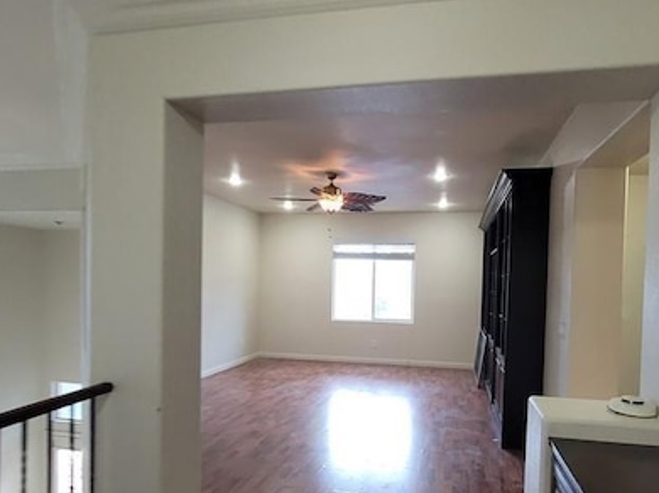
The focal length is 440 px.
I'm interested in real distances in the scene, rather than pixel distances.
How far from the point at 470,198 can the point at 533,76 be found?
15.9 feet

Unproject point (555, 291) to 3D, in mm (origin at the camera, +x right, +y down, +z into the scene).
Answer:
(1932, 396, 3589)

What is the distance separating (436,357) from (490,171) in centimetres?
384

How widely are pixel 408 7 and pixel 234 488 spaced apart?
3.04 m

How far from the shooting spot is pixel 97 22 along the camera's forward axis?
225 centimetres

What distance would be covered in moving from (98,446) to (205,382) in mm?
4442

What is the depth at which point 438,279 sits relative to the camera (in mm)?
7622

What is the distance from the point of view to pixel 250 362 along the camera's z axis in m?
7.84

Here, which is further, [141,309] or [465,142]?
[465,142]

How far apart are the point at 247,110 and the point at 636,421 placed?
2122 mm

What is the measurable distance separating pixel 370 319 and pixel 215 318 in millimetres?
2728

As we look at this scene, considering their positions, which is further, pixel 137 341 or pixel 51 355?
pixel 51 355

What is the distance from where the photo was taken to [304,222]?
8365 millimetres

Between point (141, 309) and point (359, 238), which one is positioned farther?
point (359, 238)

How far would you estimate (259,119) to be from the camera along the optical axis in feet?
7.68

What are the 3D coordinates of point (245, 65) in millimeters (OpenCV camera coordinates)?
(-352, -772, 2065)

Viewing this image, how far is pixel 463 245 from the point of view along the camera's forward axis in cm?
753

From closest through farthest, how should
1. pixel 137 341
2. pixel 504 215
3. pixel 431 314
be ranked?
pixel 137 341 → pixel 504 215 → pixel 431 314

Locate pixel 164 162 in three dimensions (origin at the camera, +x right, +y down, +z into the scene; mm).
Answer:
(-734, -359, 2120)

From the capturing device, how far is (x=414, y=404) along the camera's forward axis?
5172mm

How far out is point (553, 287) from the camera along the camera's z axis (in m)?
3.66

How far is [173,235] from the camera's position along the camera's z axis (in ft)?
7.04

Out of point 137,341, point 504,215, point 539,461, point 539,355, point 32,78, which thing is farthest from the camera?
point 504,215
